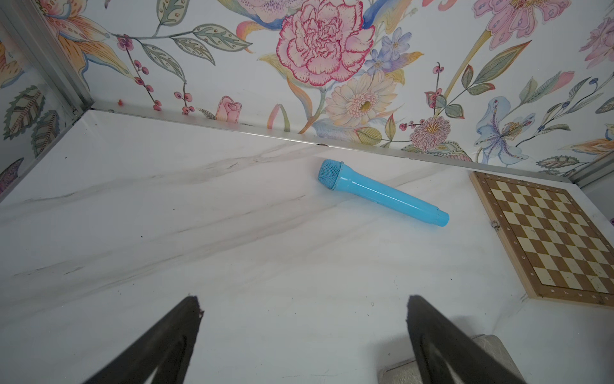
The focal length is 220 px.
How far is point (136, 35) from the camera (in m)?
0.347
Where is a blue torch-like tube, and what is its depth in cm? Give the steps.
Location: (337, 176)
Opposite edges: (320, 168), (443, 226)
Size in the image = sqrt((443 - 320)^2 + (226 - 168)^2) = 136 px
Physical size: about 23.0 cm
Depth = focal length * physical size / size in the image = 220 * 23.0 / 136 = 37.2 cm
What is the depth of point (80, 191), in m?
0.301
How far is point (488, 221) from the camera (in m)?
0.412
